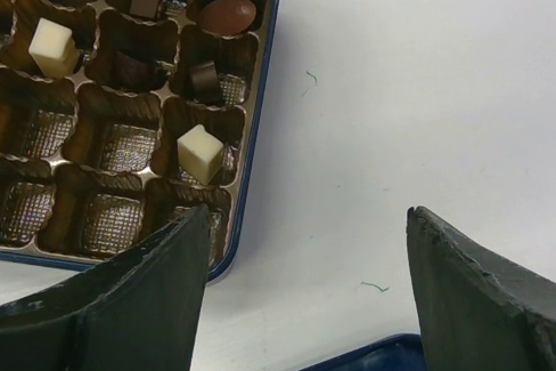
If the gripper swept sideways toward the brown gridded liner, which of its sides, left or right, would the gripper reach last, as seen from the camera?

left

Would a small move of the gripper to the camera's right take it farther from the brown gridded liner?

yes

